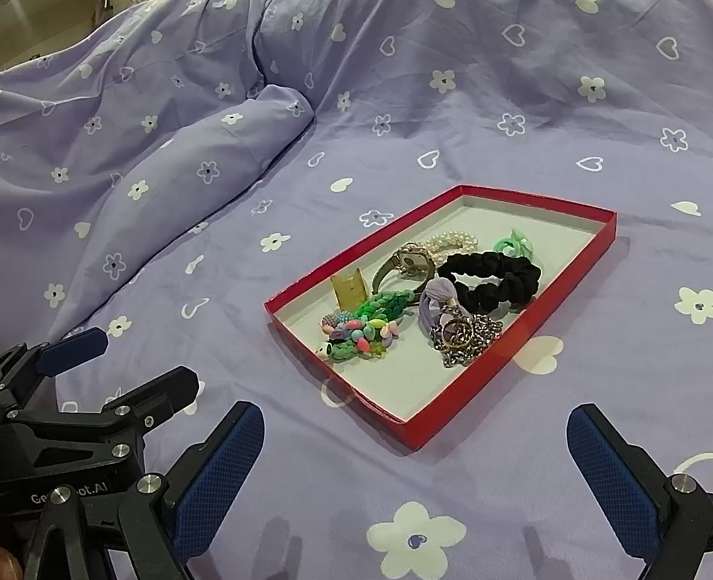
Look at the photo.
- Work out how far the point at x=706, y=414 is from the camera's viewpoint.
- 13.3 cm
- So how far away from us is the point at x=245, y=82 in this picture?
- 83.6 cm
- I'd like the distance from the camera to the point at x=274, y=56.
- 75.7 cm
- What is the Euclidean distance between the point at x=567, y=12 and the point at x=274, y=56?
- 65.7 cm
- Tell which is farther away: the point at x=185, y=173 or the point at x=589, y=351.
- the point at x=185, y=173
- Report the depth difference of the point at x=567, y=12 with respect to the point at x=295, y=411.
- 12.0 cm
